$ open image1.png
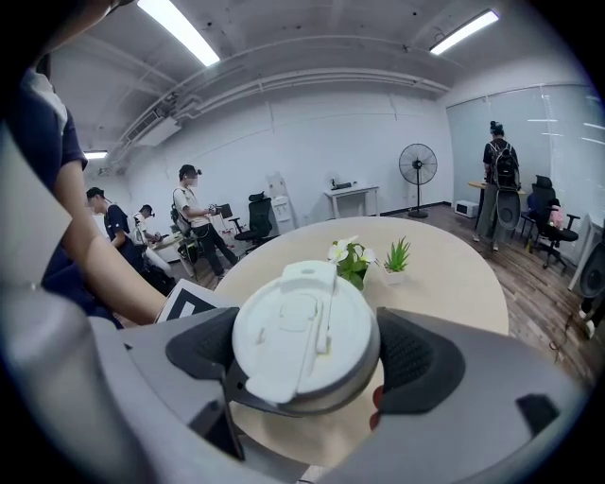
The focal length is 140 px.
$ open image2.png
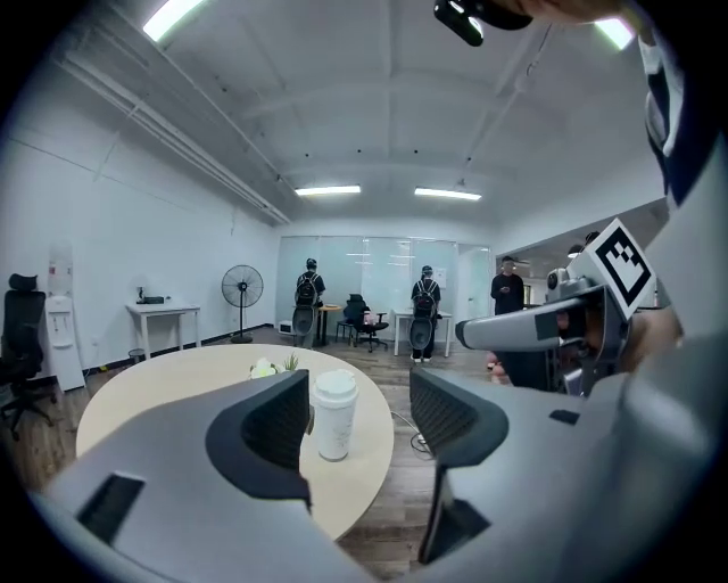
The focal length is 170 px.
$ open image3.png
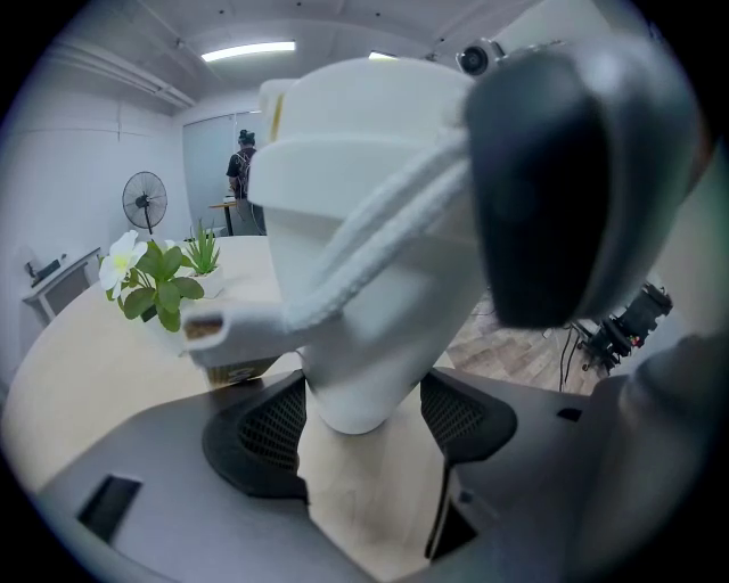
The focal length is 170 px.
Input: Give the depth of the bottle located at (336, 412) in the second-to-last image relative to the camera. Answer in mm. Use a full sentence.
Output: Looking through the camera, the bottle located at (336, 412) in the second-to-last image is about 253 millimetres away.
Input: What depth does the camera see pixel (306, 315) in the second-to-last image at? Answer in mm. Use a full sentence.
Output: From the lens, pixel (306, 315) in the second-to-last image is about 2499 millimetres away.
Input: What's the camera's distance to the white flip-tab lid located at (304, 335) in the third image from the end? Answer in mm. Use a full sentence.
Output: Measured from the camera, the white flip-tab lid located at (304, 335) in the third image from the end is 60 millimetres away.
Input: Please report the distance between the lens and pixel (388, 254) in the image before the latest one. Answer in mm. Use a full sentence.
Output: Pixel (388, 254) in the image before the latest one lies at roughly 3790 millimetres from the camera.
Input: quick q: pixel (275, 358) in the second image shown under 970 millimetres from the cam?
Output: Yes.
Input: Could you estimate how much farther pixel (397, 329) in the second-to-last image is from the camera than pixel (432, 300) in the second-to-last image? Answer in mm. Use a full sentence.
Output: With pixel (432, 300) in the second-to-last image set to zero depth, pixel (397, 329) in the second-to-last image sits at 745 millimetres.
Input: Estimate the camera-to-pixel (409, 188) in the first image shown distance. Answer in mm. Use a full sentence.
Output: Pixel (409, 188) in the first image shown appears at a camera distance of 2471 millimetres.
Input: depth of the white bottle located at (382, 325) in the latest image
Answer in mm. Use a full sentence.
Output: Seen from the camera, the white bottle located at (382, 325) in the latest image lies at a depth of 42 millimetres.
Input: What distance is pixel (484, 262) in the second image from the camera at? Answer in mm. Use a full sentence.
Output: In camera coordinates, pixel (484, 262) in the second image has a depth of 3648 millimetres.
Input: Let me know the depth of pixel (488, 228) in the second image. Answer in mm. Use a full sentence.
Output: Pixel (488, 228) in the second image appears at a camera distance of 3624 millimetres.
